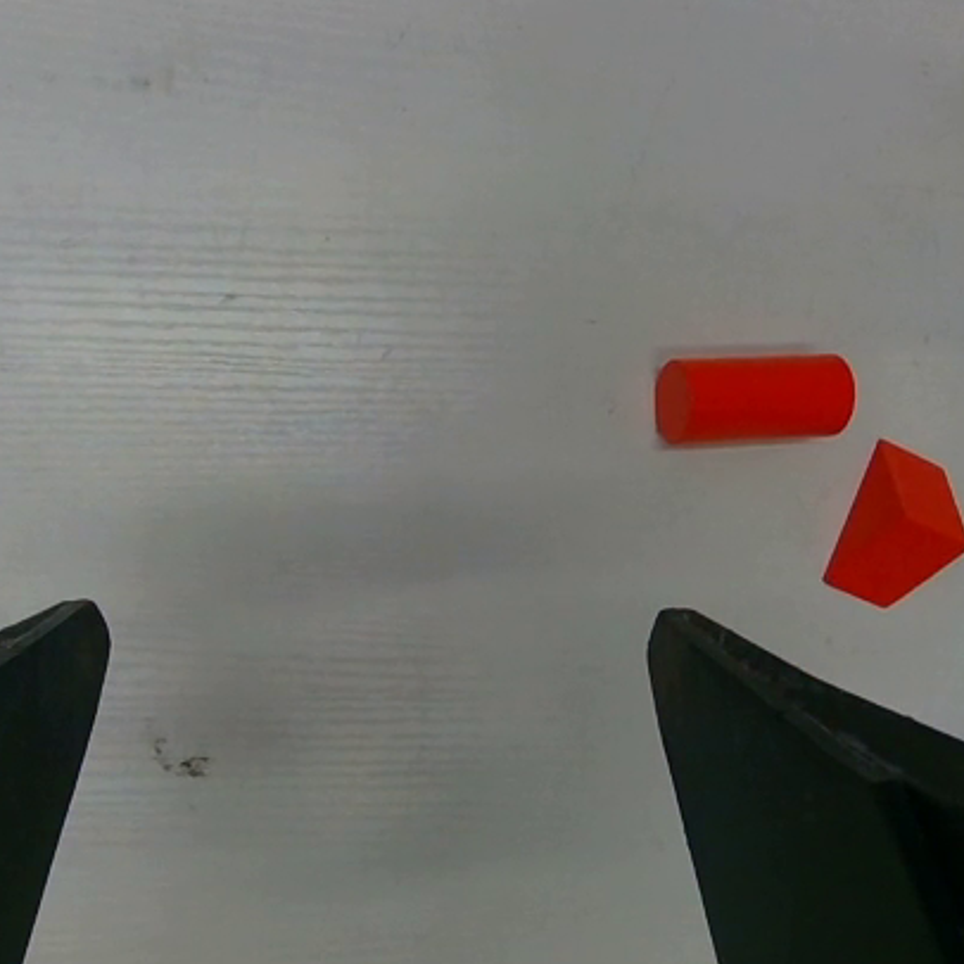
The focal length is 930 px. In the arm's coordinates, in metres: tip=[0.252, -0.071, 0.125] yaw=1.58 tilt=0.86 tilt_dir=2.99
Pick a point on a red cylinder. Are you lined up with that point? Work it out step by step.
Red cylinder: pixel (744, 397)
Spot straight below the gripper: (315, 565)
Gap right in the picture ≈ 0.113 m
Gap up in the picture ≈ 0.048 m
Picture right, in the arm's axes = (cos(yaw), sin(yaw)) = (cos(1.58), sin(1.58)) = (-0.009, 1.000)
Picture up, in the arm's axes = (-sin(yaw), cos(yaw)) = (-1.000, -0.009)
Move = gap right × picture right + gap up × picture up = 0.113 × (-0.009, 1.000) + 0.048 × (-1.000, -0.009) = (-0.049, 0.113) m
Goal = tip + move = (0.252, -0.071) + (-0.049, 0.113) = (0.203, 0.042) m
Length of the move = √((-0.049)² + 0.113²) = 0.123 m
Lined up (within 0.02 m)? 0.123 ≥ 0.02, so no
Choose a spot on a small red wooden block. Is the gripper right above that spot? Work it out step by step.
Small red wooden block: pixel (903, 530)
Spot straight below the gripper: (315, 565)
Gap right in the picture ≈ 0.166 m
Gap up in the picture ≈ 0.011 m
Picture right, in the arm's axes = (cos(yaw), sin(yaw)) = (cos(1.58), sin(1.58)) = (-0.009, 1.000)
Picture up, in the arm's axes = (-sin(yaw), cos(yaw)) = (-1.000, -0.009)
Move = gap right × picture right + gap up × picture up = 0.166 × (-0.009, 1.000) + 0.011 × (-1.000, -0.009) = (-0.012, 0.166) m
Goal = tip + move = (0.252, -0.071) + (-0.012, 0.166) = (0.240, 0.095) m
Length of the move = √((-0.012)² + 0.166²) = 0.166 m
Lined up (within 0.02 m)? 0.166 ≥ 0.02, so no
